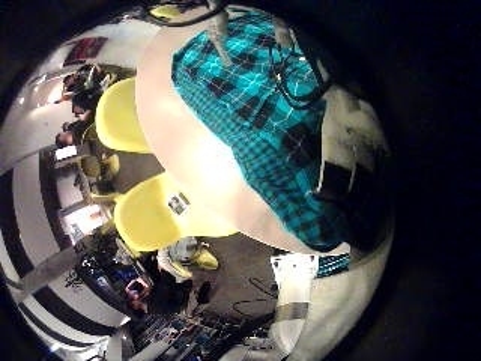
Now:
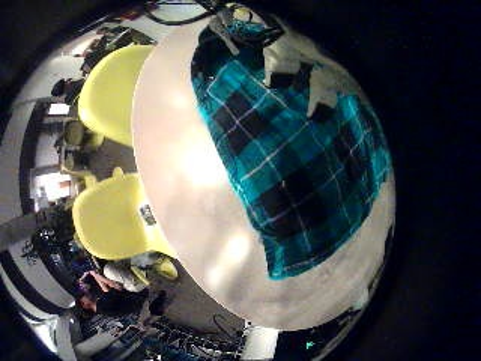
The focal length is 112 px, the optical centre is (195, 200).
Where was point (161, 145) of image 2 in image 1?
[166, 135]
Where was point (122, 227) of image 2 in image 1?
[158, 221]
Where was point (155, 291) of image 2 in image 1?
[198, 283]
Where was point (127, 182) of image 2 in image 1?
[152, 184]
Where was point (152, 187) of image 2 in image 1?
[167, 158]
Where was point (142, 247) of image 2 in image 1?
[178, 235]
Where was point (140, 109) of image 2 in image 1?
[148, 122]
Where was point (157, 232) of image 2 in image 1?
[187, 217]
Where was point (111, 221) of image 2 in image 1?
[148, 217]
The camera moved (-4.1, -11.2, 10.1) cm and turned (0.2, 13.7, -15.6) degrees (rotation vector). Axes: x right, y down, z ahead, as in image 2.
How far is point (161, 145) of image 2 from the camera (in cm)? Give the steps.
In image 1: (166, 135)
Lens distortion: too large to triangulate
Depth ≈ 13.2 cm
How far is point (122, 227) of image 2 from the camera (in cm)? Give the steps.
In image 1: (158, 221)
Lens distortion: too large to triangulate
Depth ≈ 57.9 cm
